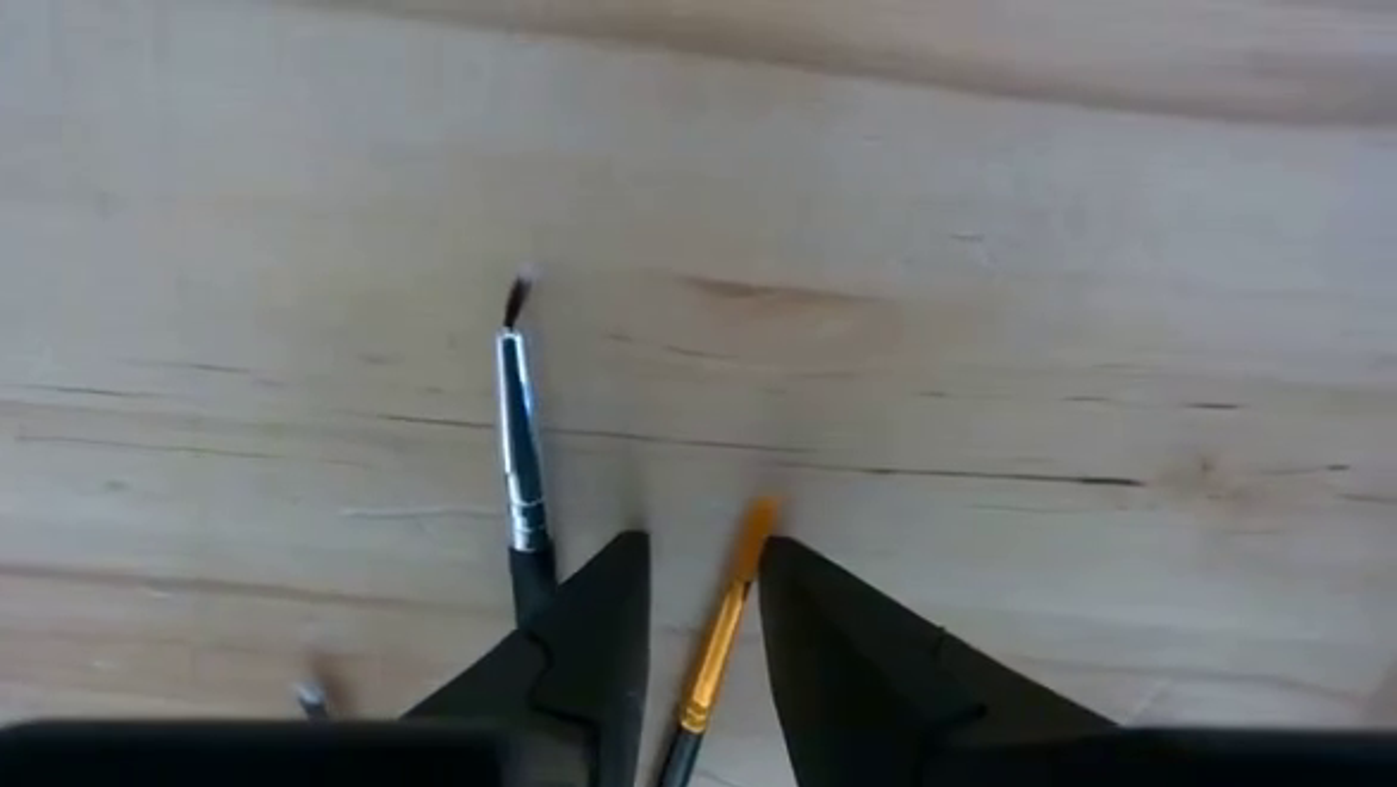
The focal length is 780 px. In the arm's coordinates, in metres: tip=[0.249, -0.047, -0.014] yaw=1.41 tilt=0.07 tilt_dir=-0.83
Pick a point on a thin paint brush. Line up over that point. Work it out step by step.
Thin paint brush: pixel (711, 645)
Spot straight below the gripper: (708, 559)
Offset right in the image ≈ 0.001 m
Offset up in the image ≈ -0.015 m
Image right, in the arm's axes = (cos(yaw), sin(yaw)) = (cos(1.41), sin(1.41)) = (0.160, 0.987)
Image up, in the arm's axes = (-sin(yaw), cos(yaw)) = (-0.987, 0.160)
Move = offset right × image right + offset up × image up = 0.001 × (0.160, 0.987) + (-0.015) × (-0.987, 0.160) = (0.015, -0.001) m
Target = tip + move = (0.249, -0.047) + (0.015, -0.001) = (0.264, -0.048) m
Distance to move = √(0.015² + (-0.001)²) = 0.015 m
Lined up already (within 0.02 m)? 0.015 < 0.02, so yes
